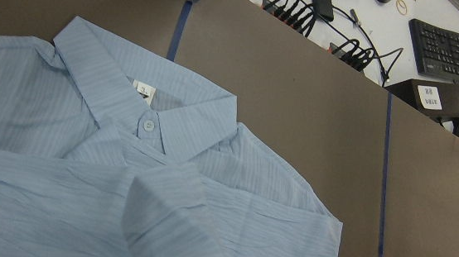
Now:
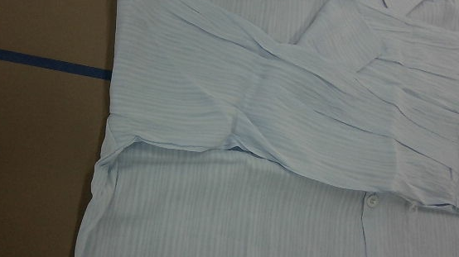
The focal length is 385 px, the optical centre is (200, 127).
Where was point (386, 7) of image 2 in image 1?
[163, 151]
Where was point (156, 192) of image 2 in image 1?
out of view
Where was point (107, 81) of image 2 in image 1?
out of view
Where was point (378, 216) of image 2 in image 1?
out of view
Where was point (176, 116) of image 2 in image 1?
out of view
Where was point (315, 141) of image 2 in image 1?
out of view
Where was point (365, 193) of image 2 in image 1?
out of view
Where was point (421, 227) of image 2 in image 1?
out of view
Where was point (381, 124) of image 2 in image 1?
out of view
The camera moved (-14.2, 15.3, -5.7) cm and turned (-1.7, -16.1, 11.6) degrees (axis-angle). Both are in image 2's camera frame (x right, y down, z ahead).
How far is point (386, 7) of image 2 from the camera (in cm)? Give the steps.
In image 1: (163, 151)
Lens distortion: small
With the camera's turn undone = (163, 151) rotated by (1.7, 16.1, -11.6) degrees = (276, 136)
Shift in y = 136 - 7 = 129 px
Pixels from centre = 136 - 127 = 9 px
Depth = (focal length × move down - pixels from centre × move ahead) / shift = (385 × 15.3 - 9 × (-5.7)) / 129 = (5890.5 - (-51.3)) / 129 = 5941.8 / 129 = 46.1 cm
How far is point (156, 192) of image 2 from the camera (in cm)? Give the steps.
In image 1: out of view, so can't triangulate
Depth by eye ≈ 34.0 cm
